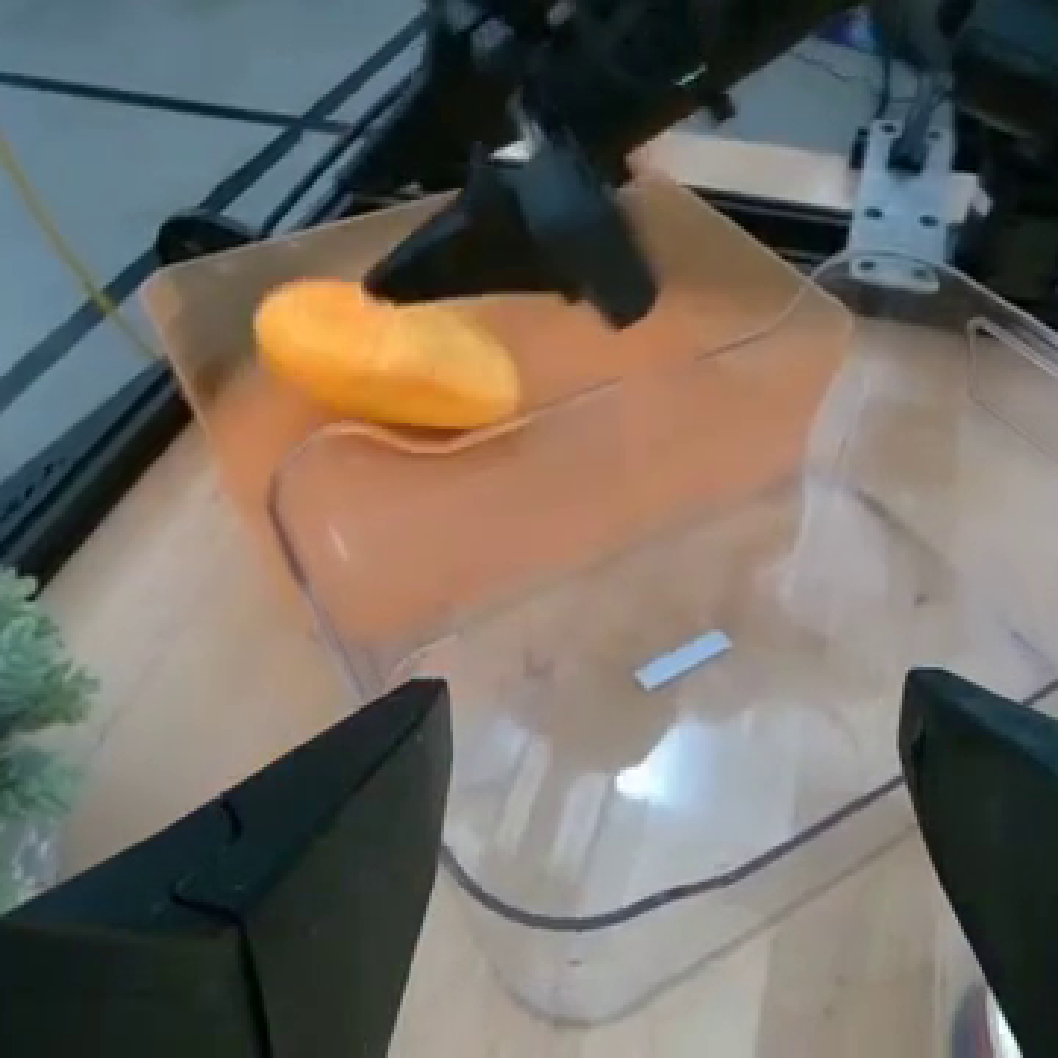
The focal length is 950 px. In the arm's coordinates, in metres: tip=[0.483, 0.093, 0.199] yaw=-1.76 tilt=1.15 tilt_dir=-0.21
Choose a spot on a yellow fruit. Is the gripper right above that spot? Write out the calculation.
Yellow fruit: pixel (404, 365)
Spot straight below the gripper: below the image
Offset right in the image ~ -0.073 m
Offset up in the image ~ 0.227 m
Image right, in the arm's axes = (cos(yaw), sin(yaw)) = (cos(-1.76), sin(-1.76)) = (-0.188, -0.982)
Image up, in the arm's axes = (-sin(yaw), cos(yaw)) = (0.982, -0.188)
Move = offset right * image right + offset up * image up = -0.073 * (-0.188, -0.982) + 0.227 * (0.982, -0.188) = (0.237, 0.029) m
Target = tip + move = (0.483, 0.093) + (0.237, 0.029) = (0.720, 0.122) m
Distance to move = sqrt(0.237**2 + 0.029**2) = 0.239 m
Lined up (within 0.02 m)? 0.239 >= 0.02, so no
